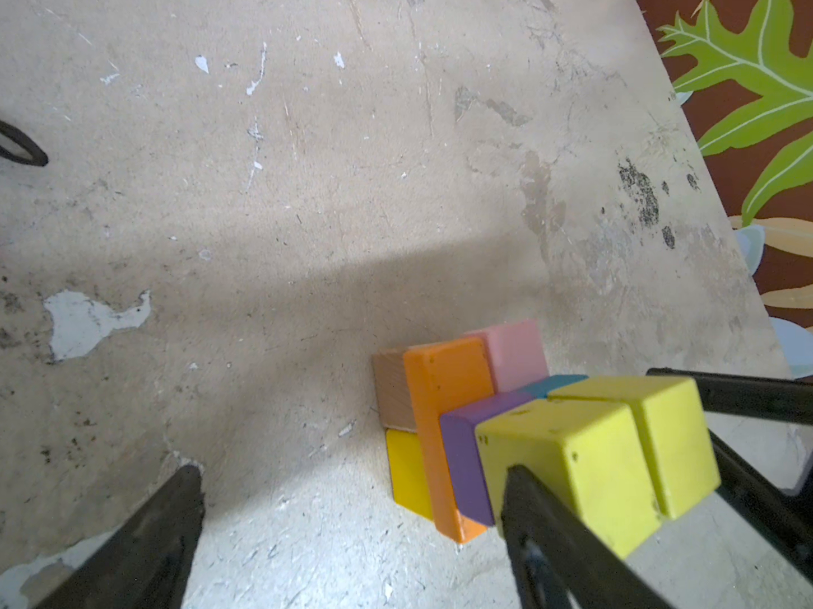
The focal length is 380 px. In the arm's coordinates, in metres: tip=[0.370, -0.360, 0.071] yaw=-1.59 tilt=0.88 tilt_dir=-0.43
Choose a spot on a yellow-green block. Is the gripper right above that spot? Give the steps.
Yellow-green block: pixel (574, 441)
Where the gripper would land: (283, 466)
Gap right in the image: about 0.041 m
Gap up in the image: about 0.012 m
Image right, in the arm's axes = (cos(yaw), sin(yaw)) = (cos(-1.59), sin(-1.59)) = (-0.019, -1.000)
Image up, in the arm's axes = (-sin(yaw), cos(yaw)) = (1.000, -0.019)
Move = gap right * image right + gap up * image up = 0.041 * (-0.019, -1.000) + 0.012 * (1.000, -0.019) = (0.011, -0.041) m
Goal = tip + move = (0.370, -0.360) + (0.011, -0.041) = (0.381, -0.401) m
Length of the move = sqrt(0.011^2 + (-0.041)^2) = 0.042 m
Lined up (within 0.02 m)? 0.042 >= 0.02, so no
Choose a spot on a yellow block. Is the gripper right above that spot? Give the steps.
Yellow block: pixel (402, 444)
Where the gripper would land: (283, 466)
Gap right in the image: about 0.045 m
Gap up in the image: about 0.006 m
Image right, in the arm's axes = (cos(yaw), sin(yaw)) = (cos(-1.59), sin(-1.59)) = (-0.019, -1.000)
Image up, in the arm's axes = (-sin(yaw), cos(yaw)) = (1.000, -0.019)
Move = gap right * image right + gap up * image up = 0.045 * (-0.019, -1.000) + 0.006 * (1.000, -0.019) = (0.005, -0.045) m
Goal = tip + move = (0.370, -0.360) + (0.005, -0.045) = (0.375, -0.405) m
Length of the move = sqrt(0.005^2 + (-0.045)^2) = 0.045 m
Lined up (within 0.02 m)? 0.045 >= 0.02, so no
